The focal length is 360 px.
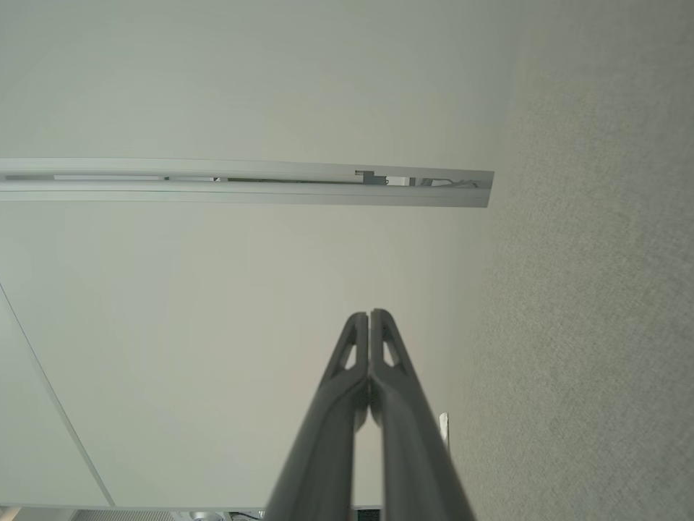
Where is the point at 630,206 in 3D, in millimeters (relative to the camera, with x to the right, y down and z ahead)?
(133, -26, 160)

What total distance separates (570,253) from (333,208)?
0.510 m

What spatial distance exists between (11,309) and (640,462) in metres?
1.084

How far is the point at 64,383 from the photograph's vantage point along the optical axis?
860mm

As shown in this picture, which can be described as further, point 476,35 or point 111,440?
point 111,440

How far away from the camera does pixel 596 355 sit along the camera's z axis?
0.172 meters

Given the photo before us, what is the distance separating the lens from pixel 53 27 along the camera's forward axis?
59.4 centimetres

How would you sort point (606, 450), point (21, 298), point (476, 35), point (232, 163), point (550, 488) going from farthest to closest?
1. point (21, 298)
2. point (232, 163)
3. point (476, 35)
4. point (550, 488)
5. point (606, 450)

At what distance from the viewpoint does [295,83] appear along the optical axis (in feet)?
2.002

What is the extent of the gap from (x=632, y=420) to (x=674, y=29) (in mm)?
167

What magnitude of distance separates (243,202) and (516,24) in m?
0.542

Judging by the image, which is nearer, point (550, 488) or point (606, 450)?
point (606, 450)

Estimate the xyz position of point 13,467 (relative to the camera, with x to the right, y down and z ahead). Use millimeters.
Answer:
(-962, 594, 979)

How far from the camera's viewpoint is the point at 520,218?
0.271m

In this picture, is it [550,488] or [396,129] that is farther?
[396,129]

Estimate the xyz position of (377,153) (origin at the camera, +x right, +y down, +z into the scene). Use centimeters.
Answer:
(5.4, -19.0, 64.7)

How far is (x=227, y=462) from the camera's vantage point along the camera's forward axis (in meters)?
0.936

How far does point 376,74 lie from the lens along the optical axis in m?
0.598

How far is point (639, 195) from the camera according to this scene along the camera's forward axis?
0.155 m

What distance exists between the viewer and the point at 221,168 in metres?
0.671

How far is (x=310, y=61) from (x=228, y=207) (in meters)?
0.290

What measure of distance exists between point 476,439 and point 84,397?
0.962 m

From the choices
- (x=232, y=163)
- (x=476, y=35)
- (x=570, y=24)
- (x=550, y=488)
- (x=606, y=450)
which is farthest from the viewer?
(x=232, y=163)
